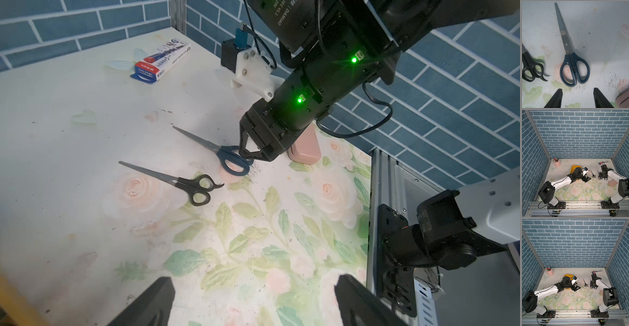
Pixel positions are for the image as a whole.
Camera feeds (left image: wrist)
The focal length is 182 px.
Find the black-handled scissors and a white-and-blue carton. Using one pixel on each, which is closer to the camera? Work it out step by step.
Black-handled scissors: at (194, 186), depth ≈ 29.7 cm
White-and-blue carton: at (161, 61), depth ≈ 41.2 cm
Compare the depths: 29.7 < 41.2
Closer: black-handled scissors
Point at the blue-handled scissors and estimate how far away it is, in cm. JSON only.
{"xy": [228, 161], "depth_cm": 34.8}
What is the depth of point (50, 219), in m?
0.22
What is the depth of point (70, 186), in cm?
24.5
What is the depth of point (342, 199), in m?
0.40
